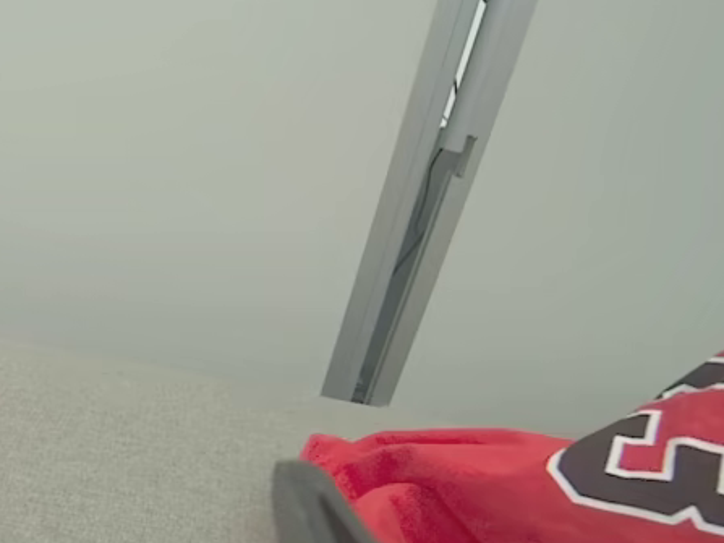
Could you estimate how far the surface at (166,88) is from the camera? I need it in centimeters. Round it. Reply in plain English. The estimated depth of the surface at (166,88) from the camera is 69 centimeters.
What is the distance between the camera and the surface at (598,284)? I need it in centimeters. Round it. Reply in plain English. The distance from the camera to the surface at (598,284) is 80 centimeters.
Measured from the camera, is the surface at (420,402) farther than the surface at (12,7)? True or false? true
